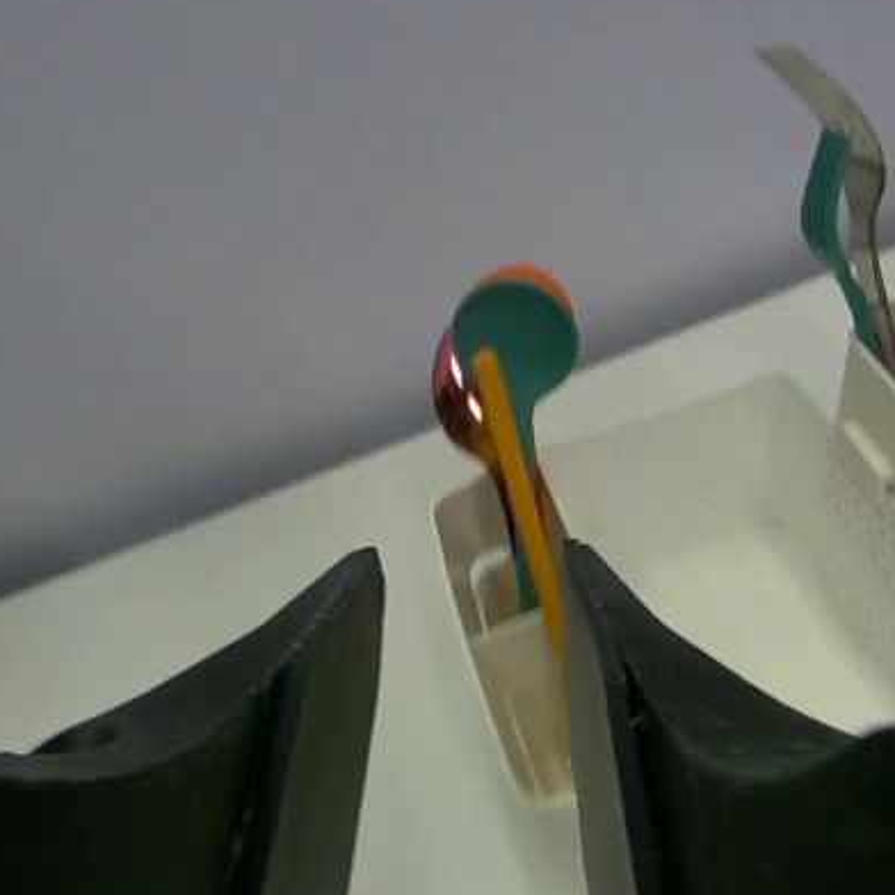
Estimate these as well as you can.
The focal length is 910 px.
To line up with the gripper, the teal fork @ (x=834, y=147) must be moved to the left in this image.
From the teal fork @ (x=834, y=147), the spot where the silver fork @ (x=820, y=90) is lies, in the camera's frame, 0.5 cm left, 1.8 cm up and 0.1 cm back.
